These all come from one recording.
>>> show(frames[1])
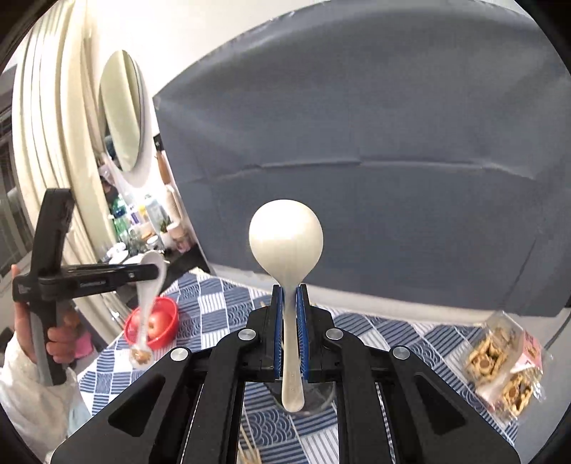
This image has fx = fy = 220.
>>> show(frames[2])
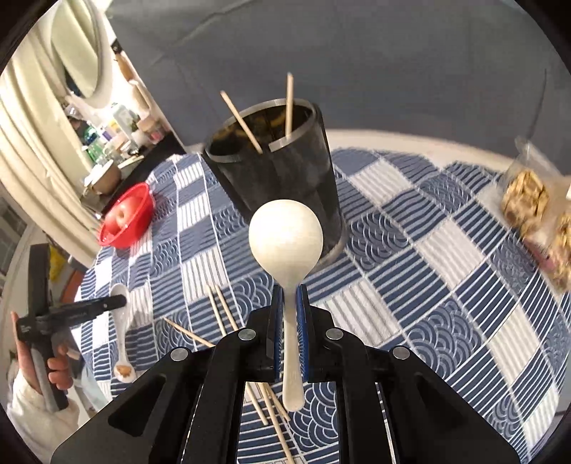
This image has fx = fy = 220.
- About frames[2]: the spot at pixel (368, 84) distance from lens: 28.6 centimeters
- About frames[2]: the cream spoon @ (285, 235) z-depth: 11.7 centimeters
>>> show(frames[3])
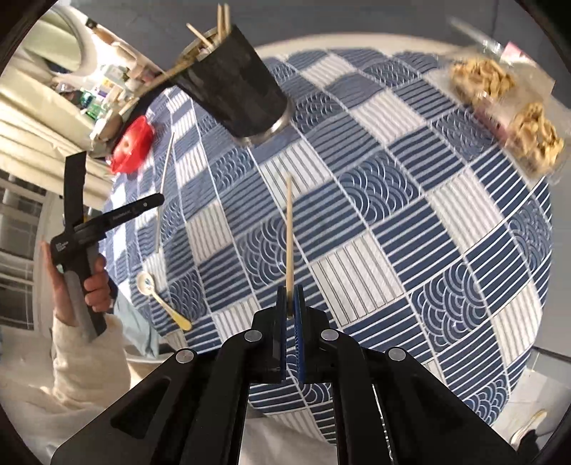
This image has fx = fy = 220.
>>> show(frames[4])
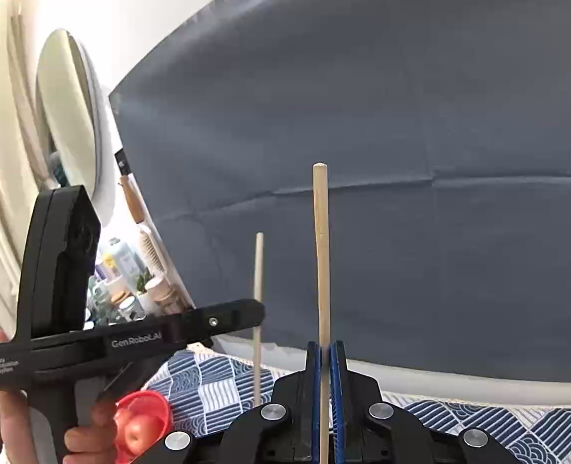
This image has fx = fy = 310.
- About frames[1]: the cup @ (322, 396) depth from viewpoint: 26.1 centimeters
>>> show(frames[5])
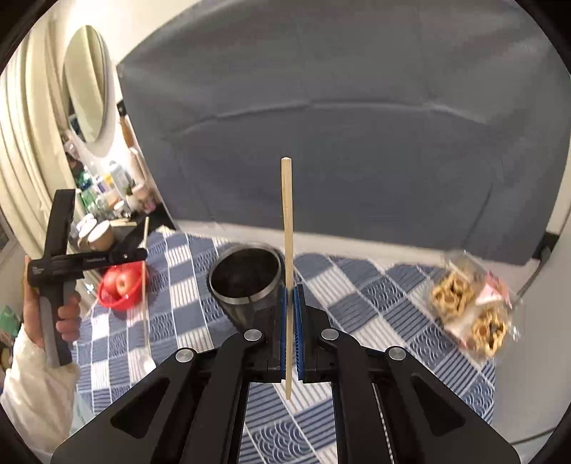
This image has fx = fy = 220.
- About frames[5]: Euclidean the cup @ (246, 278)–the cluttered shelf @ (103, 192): 91.1 centimeters
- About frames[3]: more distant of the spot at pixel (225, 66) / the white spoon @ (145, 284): the white spoon @ (145, 284)
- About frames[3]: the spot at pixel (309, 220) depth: 24.3 centimeters
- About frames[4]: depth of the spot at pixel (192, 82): 41.4 centimeters
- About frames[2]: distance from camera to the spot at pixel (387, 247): 24.1 centimeters
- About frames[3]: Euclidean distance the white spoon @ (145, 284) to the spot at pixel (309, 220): 32.2 centimeters
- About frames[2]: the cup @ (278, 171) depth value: 14.8 centimeters
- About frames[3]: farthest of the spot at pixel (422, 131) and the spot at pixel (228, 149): the spot at pixel (228, 149)
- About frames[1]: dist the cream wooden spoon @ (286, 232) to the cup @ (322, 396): 28.3 centimeters
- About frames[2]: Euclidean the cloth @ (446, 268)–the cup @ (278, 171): 21.2 centimeters
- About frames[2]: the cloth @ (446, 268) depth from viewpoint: 20.0 centimeters
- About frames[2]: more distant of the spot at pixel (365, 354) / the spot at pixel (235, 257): the spot at pixel (235, 257)
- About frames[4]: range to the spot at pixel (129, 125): 55.2 centimeters
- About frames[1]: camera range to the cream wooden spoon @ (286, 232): 12.3 centimeters
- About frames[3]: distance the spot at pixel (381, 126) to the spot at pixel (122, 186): 64.6 centimeters
